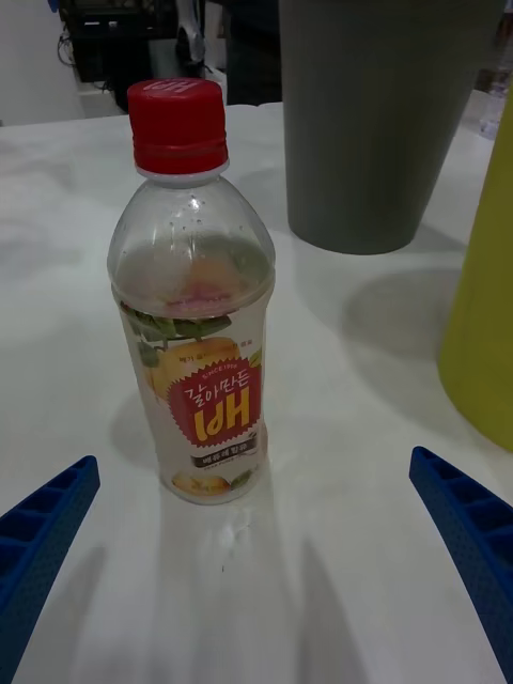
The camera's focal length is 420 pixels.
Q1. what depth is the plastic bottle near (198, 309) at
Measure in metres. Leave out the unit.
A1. 0.151

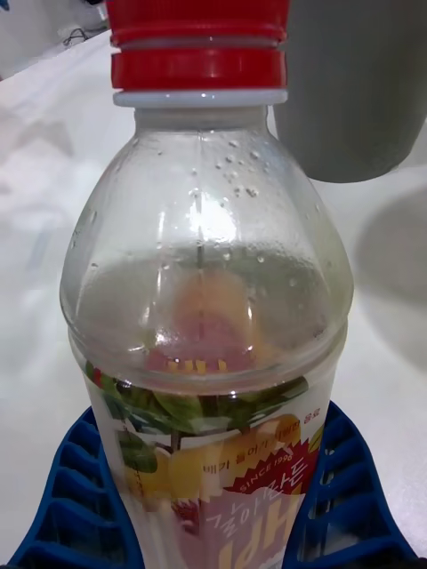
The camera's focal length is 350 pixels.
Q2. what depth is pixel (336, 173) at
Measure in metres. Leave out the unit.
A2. 0.382

